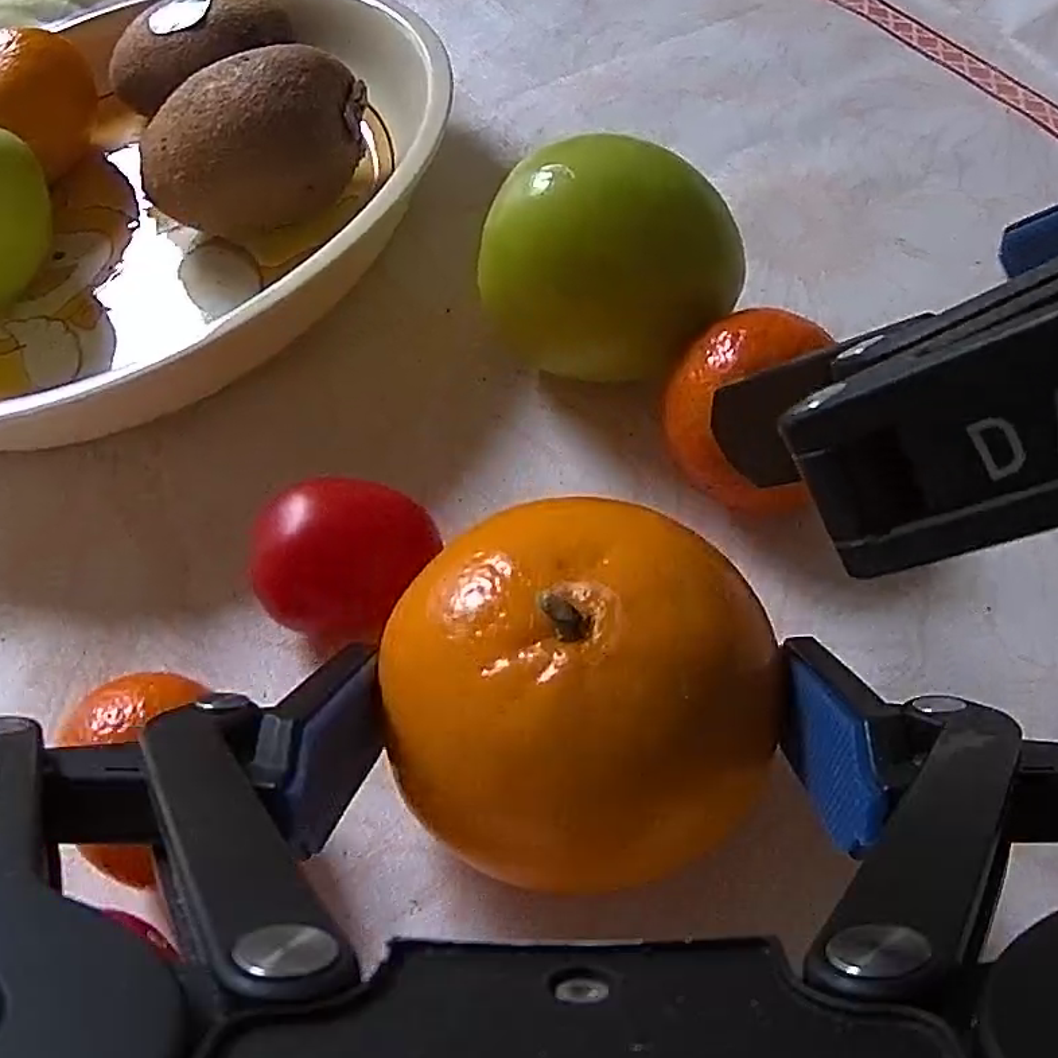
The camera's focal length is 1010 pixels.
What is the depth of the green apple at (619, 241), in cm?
21.2
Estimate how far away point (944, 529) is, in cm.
9.4
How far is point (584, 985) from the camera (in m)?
0.061
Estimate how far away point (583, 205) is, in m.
0.198
